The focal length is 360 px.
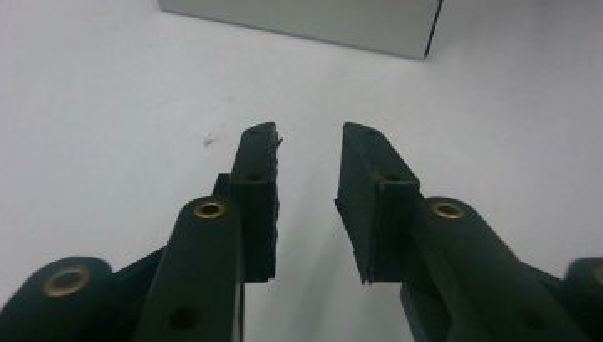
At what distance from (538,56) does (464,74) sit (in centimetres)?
3.7

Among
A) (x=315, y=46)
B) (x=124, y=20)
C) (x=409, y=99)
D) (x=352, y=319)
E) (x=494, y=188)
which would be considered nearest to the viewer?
(x=352, y=319)

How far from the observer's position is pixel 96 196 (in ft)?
0.505

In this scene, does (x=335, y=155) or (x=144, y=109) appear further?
(x=144, y=109)

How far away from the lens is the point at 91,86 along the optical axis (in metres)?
0.191

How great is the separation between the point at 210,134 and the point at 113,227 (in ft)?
0.187

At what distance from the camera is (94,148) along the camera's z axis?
0.553 feet

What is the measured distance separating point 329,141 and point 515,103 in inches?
3.26

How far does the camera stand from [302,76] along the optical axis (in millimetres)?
181

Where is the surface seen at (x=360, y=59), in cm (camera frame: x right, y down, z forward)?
(3.0, -5.6, 18.4)

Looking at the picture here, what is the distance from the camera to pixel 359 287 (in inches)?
4.98

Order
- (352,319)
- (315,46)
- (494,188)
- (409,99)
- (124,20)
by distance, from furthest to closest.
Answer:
(124,20) > (315,46) > (409,99) > (494,188) > (352,319)

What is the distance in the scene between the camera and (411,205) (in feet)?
0.267

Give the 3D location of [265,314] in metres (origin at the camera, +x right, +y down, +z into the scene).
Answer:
(-0.013, 0.049, 0.124)

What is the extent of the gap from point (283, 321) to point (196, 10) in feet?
0.584

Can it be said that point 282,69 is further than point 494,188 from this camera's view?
Yes

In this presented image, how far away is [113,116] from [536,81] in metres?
0.201

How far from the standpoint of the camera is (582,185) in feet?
0.458

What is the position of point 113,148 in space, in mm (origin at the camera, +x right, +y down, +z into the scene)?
(-89, -11, 167)

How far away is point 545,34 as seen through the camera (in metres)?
0.182

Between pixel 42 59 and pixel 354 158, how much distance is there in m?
0.210

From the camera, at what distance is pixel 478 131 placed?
156mm

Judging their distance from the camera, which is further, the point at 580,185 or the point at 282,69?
the point at 282,69
